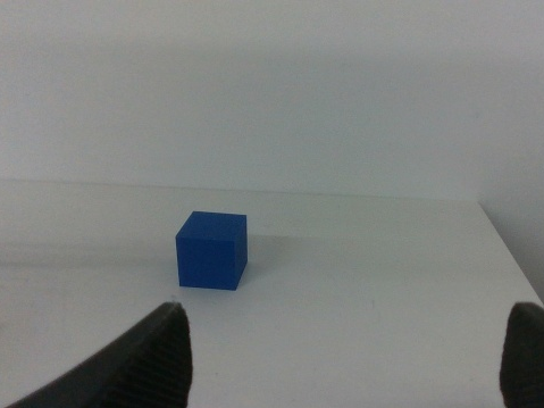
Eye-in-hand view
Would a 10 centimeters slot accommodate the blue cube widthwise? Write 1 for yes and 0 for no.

1

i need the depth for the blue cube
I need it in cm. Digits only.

43.4

